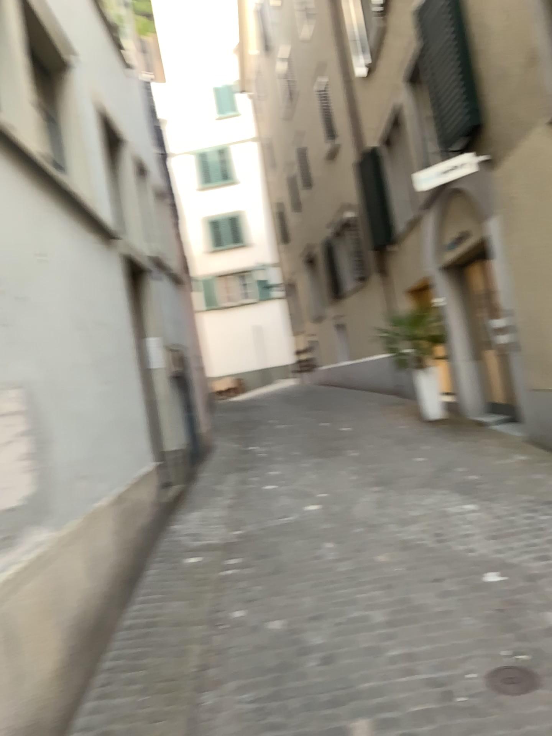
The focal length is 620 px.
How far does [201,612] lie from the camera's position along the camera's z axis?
11.0ft

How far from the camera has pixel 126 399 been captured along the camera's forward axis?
15.2 ft

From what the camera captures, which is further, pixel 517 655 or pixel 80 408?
pixel 80 408

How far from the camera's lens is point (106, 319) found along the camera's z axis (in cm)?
438

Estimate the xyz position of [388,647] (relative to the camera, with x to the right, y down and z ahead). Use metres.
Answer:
(0.49, 1.23, 2.71)

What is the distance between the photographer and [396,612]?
300cm

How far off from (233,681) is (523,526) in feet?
6.97

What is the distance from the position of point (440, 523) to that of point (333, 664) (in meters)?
1.70

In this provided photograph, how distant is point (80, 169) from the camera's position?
4883 millimetres

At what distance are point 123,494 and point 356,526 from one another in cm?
161

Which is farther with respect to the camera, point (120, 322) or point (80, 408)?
point (120, 322)

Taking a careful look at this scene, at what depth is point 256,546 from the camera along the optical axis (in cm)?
427

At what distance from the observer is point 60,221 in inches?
139

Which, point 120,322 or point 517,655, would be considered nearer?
point 517,655

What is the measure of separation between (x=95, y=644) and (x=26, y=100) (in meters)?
3.06

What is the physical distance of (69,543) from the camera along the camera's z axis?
2.76 meters

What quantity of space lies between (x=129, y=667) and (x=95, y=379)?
1655 millimetres

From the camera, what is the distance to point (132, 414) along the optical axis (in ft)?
15.6

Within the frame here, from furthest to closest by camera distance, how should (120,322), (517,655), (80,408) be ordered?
(120,322)
(80,408)
(517,655)

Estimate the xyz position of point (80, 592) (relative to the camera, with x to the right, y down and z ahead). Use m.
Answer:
(-0.90, 1.03, 2.82)

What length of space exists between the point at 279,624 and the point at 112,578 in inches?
37.9

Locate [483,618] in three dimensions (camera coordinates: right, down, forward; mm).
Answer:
(937, 1148, 2816)

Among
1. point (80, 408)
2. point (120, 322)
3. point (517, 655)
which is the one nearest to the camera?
point (517, 655)
